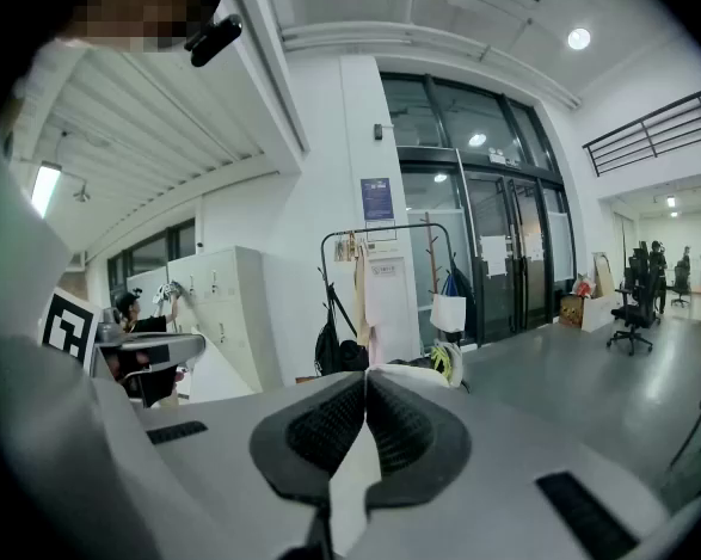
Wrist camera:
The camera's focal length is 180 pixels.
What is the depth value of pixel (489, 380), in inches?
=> Approximately 56.6 in.
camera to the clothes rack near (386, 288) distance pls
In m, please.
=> Looks like 1.836 m.
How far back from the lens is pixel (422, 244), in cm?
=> The camera is 213.5 cm from pixel (422, 244).
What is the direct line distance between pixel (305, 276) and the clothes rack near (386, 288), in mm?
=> Estimated: 843 mm.
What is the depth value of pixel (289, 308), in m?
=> Pixel (289, 308) sits about 1.855 m away.
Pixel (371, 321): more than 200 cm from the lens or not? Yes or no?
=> no
